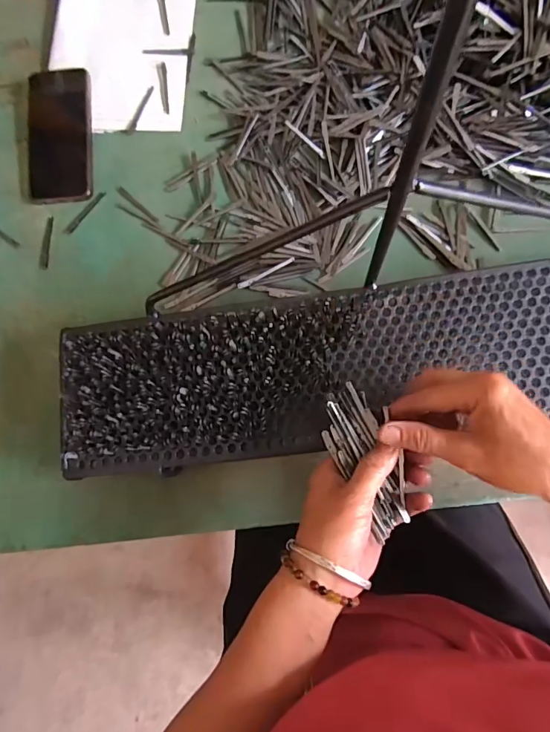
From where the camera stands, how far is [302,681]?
0.283 m

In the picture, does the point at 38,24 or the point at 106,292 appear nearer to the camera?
the point at 106,292

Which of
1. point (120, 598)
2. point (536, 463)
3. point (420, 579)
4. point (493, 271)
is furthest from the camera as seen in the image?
point (120, 598)

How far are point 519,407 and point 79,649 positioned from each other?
119.4 cm

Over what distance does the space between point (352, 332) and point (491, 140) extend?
10.54 inches

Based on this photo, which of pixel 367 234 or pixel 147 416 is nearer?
pixel 147 416

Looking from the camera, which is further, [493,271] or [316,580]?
[493,271]

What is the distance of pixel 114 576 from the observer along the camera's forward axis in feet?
3.353

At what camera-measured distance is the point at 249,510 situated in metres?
0.425

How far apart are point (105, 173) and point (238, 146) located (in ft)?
0.539

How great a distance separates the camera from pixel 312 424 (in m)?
0.380

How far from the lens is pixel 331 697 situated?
0.264 meters

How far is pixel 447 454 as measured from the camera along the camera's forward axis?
29.1cm

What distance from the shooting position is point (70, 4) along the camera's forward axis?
0.538 metres

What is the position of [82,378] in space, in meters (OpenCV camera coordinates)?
(-0.178, 0.012, 0.396)

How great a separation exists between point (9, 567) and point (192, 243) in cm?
103.2

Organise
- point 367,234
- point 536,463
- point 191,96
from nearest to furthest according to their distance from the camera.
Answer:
1. point 536,463
2. point 367,234
3. point 191,96

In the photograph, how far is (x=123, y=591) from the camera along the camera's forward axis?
40.08 inches

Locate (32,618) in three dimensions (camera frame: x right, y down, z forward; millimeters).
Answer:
(-596, 622, 1050)

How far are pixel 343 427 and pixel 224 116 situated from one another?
15.96 inches

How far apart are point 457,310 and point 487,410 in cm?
13.1

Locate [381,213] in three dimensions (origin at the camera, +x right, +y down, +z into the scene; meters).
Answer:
(0.116, -0.166, 0.464)

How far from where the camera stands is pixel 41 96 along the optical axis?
51.8cm
